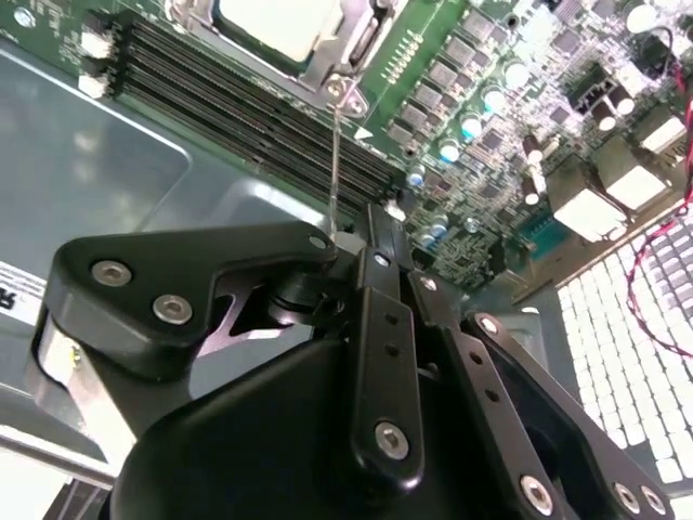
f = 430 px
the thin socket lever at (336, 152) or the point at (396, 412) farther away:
the thin socket lever at (336, 152)
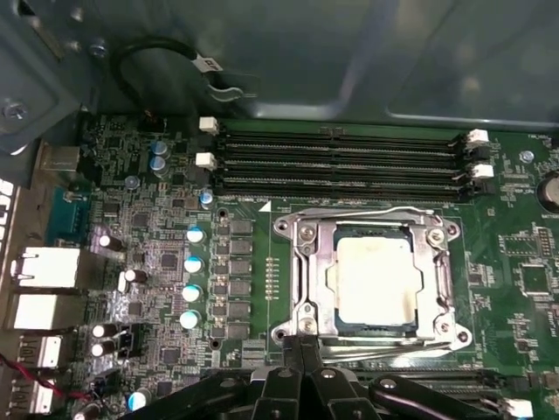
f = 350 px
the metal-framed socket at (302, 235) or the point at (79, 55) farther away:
the metal-framed socket at (302, 235)
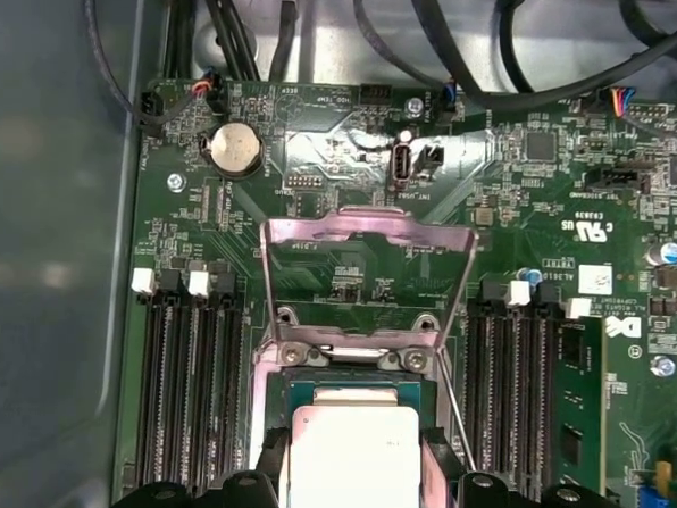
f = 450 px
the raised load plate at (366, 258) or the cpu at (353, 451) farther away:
the raised load plate
